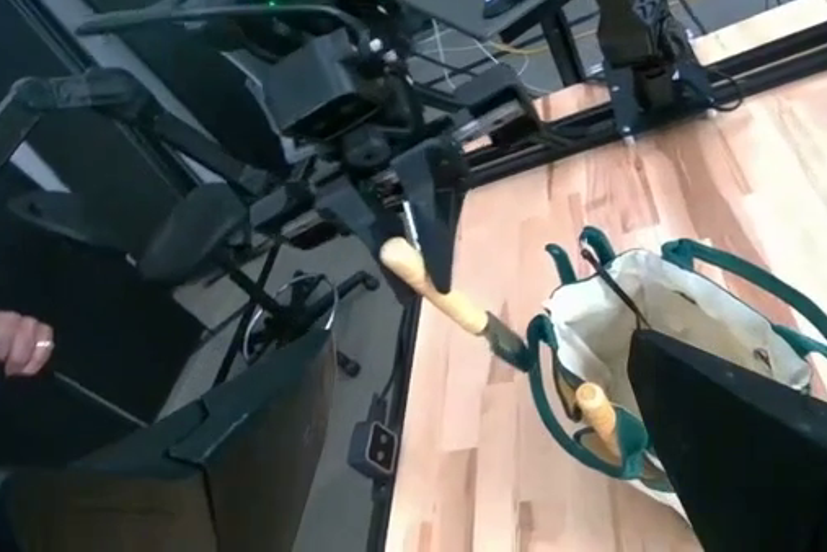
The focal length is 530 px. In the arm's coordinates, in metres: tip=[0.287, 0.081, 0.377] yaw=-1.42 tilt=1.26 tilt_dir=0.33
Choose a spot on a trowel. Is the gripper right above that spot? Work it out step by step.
Trowel: at (449, 304)
Going straight down, the gripper lands: below the picture
Gap right in the picture ≈ -0.072 m
Gap up in the picture ≈ 0.143 m
Picture right, in the arm's axes = (cos(yaw), sin(yaw)) = (cos(-1.42), sin(-1.42)) = (0.150, -0.989)
Picture up, in the arm's axes = (-sin(yaw), cos(yaw)) = (0.989, 0.150)
Move = gap right * picture right + gap up * picture up = -0.072 * (0.150, -0.989) + 0.143 * (0.989, 0.150) = (0.131, 0.093) m
Goal = tip + move = (0.287, 0.081) + (0.131, 0.093) = (0.418, 0.174) m
Distance to move = sqrt(0.131^2 + 0.093^2) = 0.161 m
Lined up (within 0.02 m)? 0.161 >= 0.02, so no
